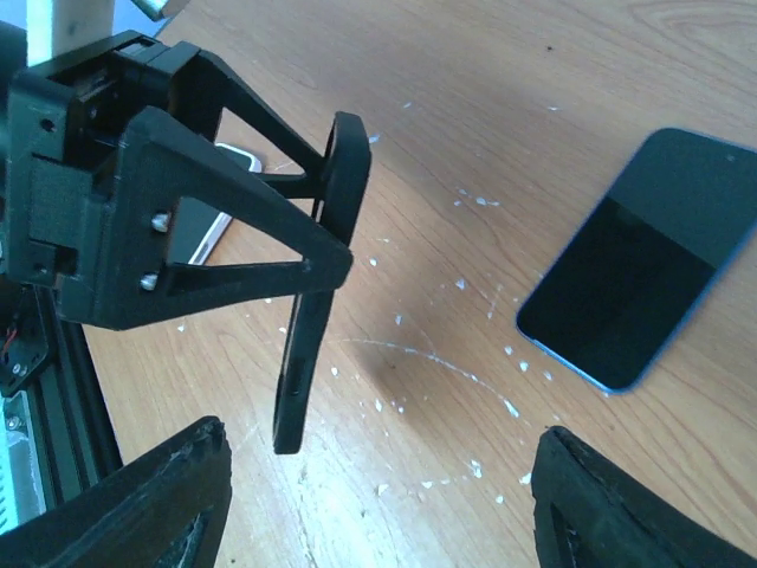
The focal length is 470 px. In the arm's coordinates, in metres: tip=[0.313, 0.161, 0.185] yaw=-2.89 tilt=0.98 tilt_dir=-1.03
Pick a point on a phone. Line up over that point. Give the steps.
Phone: at (674, 219)
Spot straight below the gripper: (520, 472)
Gap right in the image ≈ 0.098 m
Gap up in the image ≈ 0.121 m
Image right, in the arm's axes = (cos(yaw), sin(yaw)) = (cos(-2.89), sin(-2.89)) = (-0.969, -0.249)
Image up, in the arm's axes = (-sin(yaw), cos(yaw)) = (0.249, -0.969)
Move = gap right * image right + gap up * image up = 0.098 * (-0.969, -0.249) + 0.121 * (0.249, -0.969) = (-0.065, -0.142) m
Target = tip + move = (0.313, 0.161) + (-0.065, -0.142) = (0.248, 0.019) m
Length of the move = sqrt((-0.065)^2 + (-0.142)^2) = 0.156 m
Already lined up (within 0.02 m)? 0.156 >= 0.02, so no
